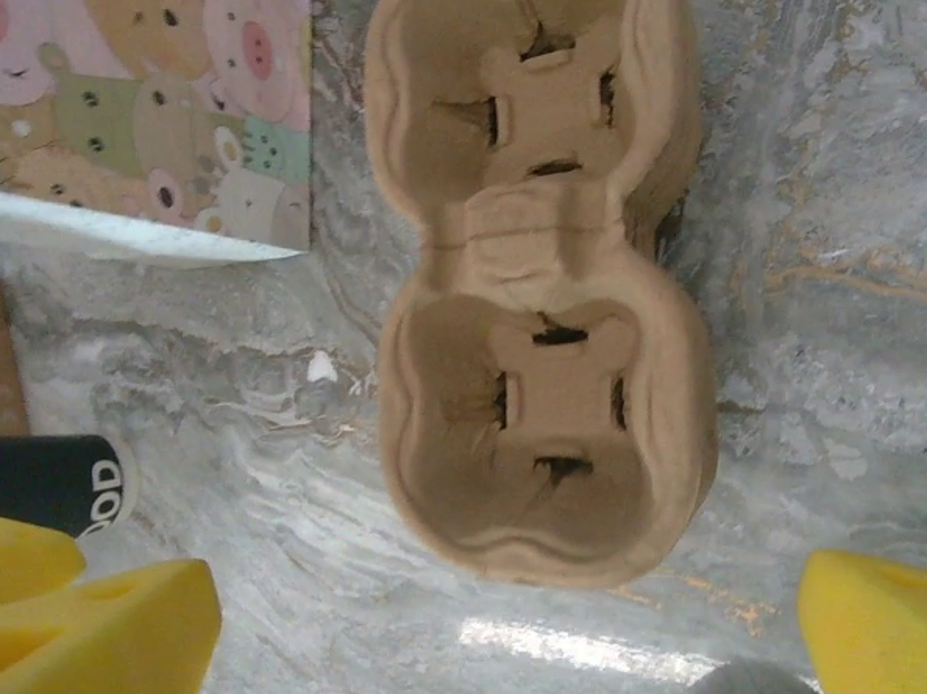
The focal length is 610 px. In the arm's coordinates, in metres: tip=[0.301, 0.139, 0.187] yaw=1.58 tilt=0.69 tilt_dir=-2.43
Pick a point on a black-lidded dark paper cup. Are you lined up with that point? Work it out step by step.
Black-lidded dark paper cup: at (67, 484)
Going straight down, the gripper lands at: (655, 495)
Gap right in the image ≈ -0.369 m
Gap up in the image ≈ -0.021 m
Image right, in the arm's axes = (cos(yaw), sin(yaw)) = (cos(1.58), sin(1.58)) = (-0.009, 1.000)
Image up, in the arm's axes = (-sin(yaw), cos(yaw)) = (-1.000, -0.009)
Move = gap right × image right + gap up × image up = -0.369 × (-0.009, 1.000) + (-0.021) × (-1.000, -0.009) = (0.024, -0.369) m
Target = tip + move = (0.301, 0.139) + (0.024, -0.369) = (0.325, -0.230) m
Distance to move = √(0.024² + (-0.369)²) = 0.370 m
Lined up (within 0.02 m)? 0.370 ≥ 0.02, so no
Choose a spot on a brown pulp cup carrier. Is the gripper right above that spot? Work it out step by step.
Brown pulp cup carrier: at (550, 449)
Going straight down, the gripper lands at: (655, 495)
Gap right in the image ≈ -0.049 m
Gap up in the image ≈ 0.008 m
Image right, in the arm's axes = (cos(yaw), sin(yaw)) = (cos(1.58), sin(1.58)) = (-0.009, 1.000)
Image up, in the arm's axes = (-sin(yaw), cos(yaw)) = (-1.000, -0.009)
Move = gap right × image right + gap up × image up = -0.049 × (-0.009, 1.000) + 0.008 × (-1.000, -0.009) = (-0.008, -0.049) m
Target = tip + move = (0.301, 0.139) + (-0.008, -0.049) = (0.293, 0.090) m
Distance to move = √((-0.008)² + (-0.049)²) = 0.050 m
Lined up (within 0.02 m)? 0.050 ≥ 0.02, so no
